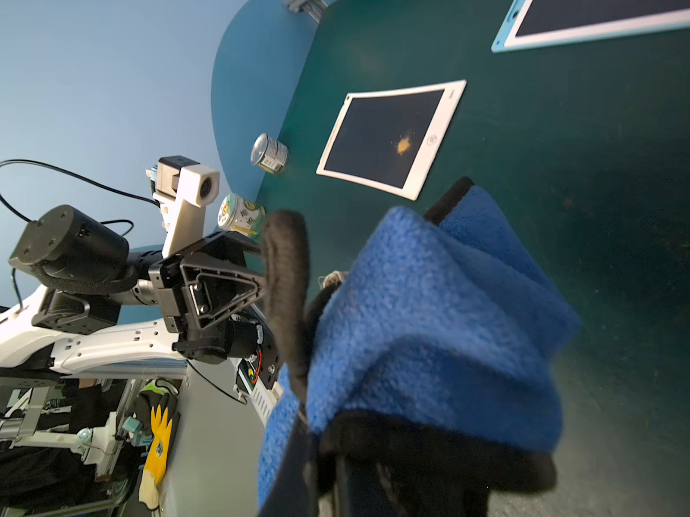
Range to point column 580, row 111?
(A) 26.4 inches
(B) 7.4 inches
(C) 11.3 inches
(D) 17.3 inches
C
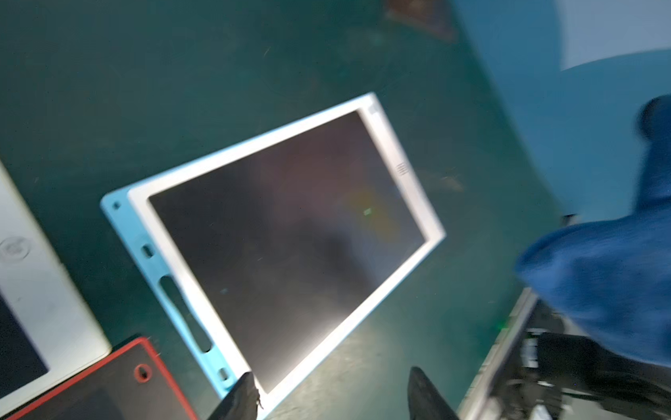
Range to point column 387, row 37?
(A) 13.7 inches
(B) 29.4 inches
A
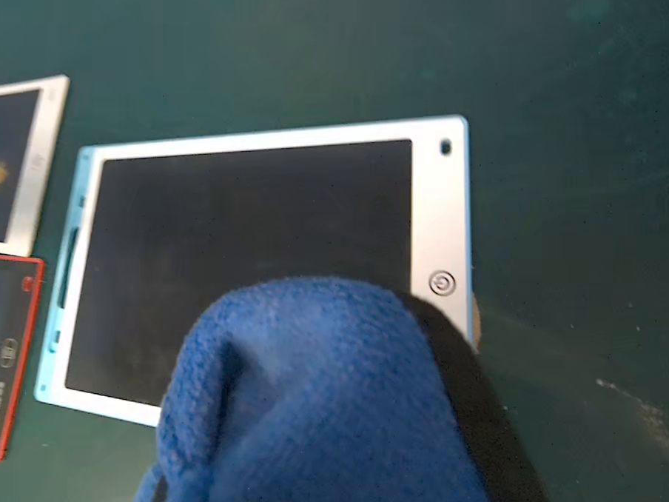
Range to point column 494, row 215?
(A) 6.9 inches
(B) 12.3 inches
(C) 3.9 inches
B
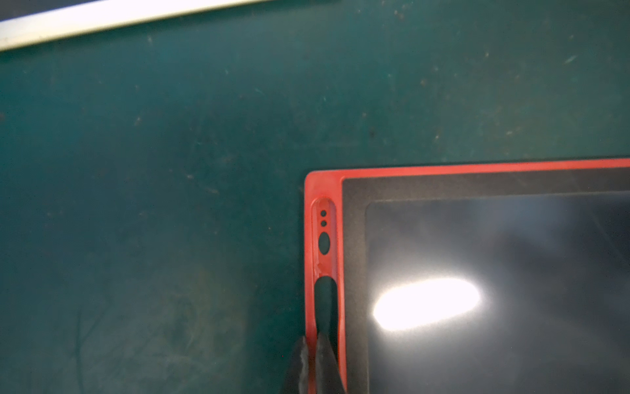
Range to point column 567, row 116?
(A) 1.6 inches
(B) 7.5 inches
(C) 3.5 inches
C
